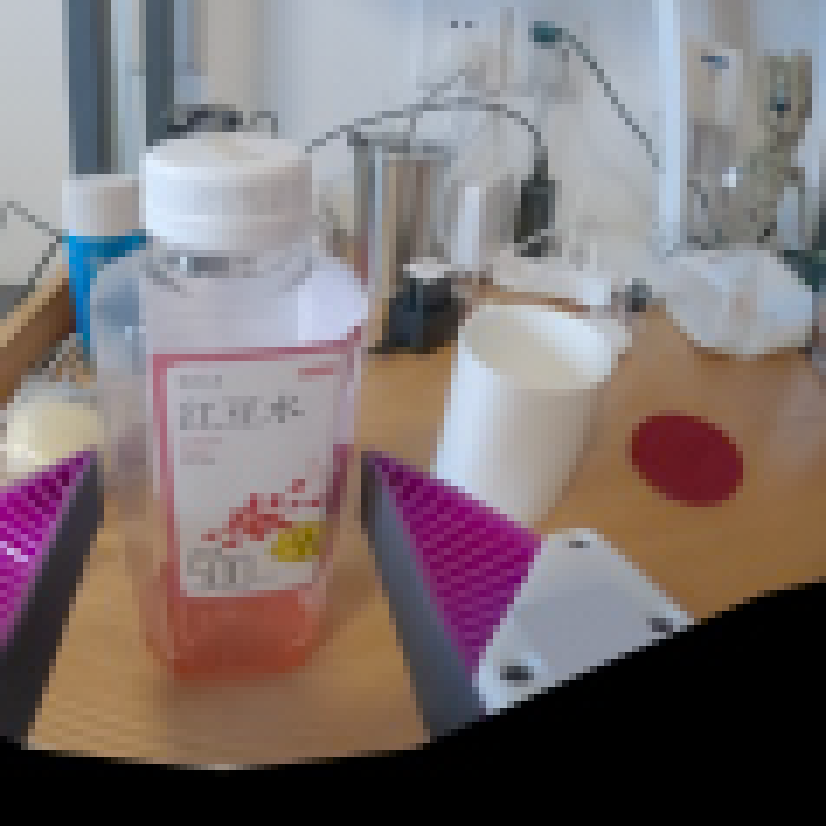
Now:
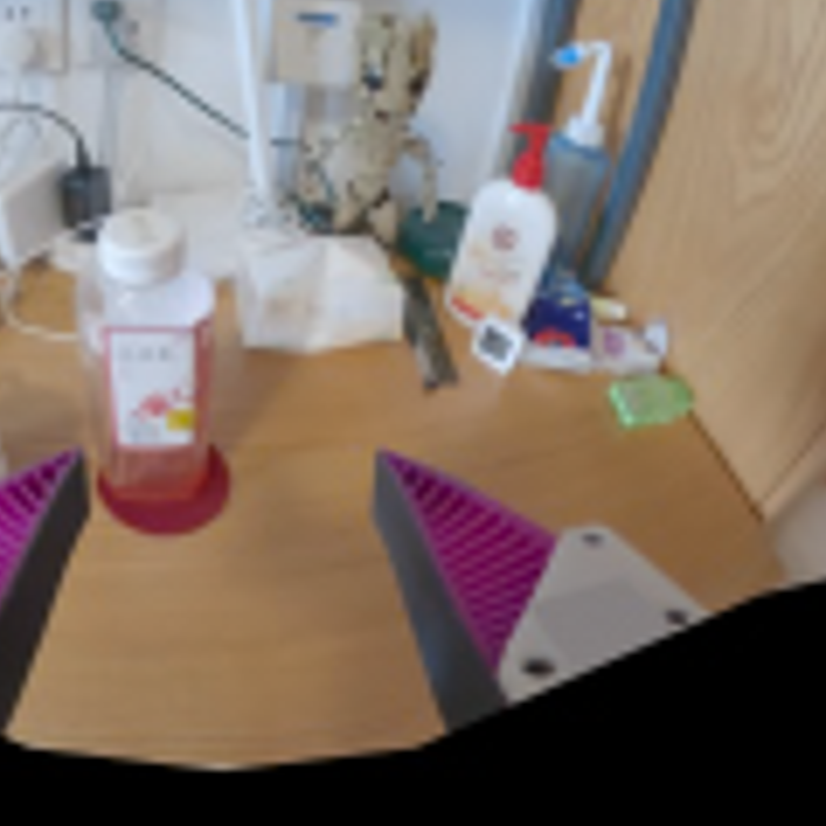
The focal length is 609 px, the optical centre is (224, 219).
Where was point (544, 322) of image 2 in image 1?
out of view
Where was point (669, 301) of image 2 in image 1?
out of view
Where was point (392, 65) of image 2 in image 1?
[792, 92]
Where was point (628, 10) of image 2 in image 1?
out of view
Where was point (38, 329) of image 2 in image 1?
hidden
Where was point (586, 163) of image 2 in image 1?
out of view
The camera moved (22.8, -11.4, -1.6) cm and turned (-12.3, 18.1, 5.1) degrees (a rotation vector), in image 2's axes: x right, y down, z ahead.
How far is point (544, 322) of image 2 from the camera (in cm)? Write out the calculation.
Match in image 1: out of view, so can't triangulate
Depth by eye ≈ 47.6 cm
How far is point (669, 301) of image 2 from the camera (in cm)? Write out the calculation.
Match in image 1: out of view, so can't triangulate
Depth by eye ≈ 44.0 cm
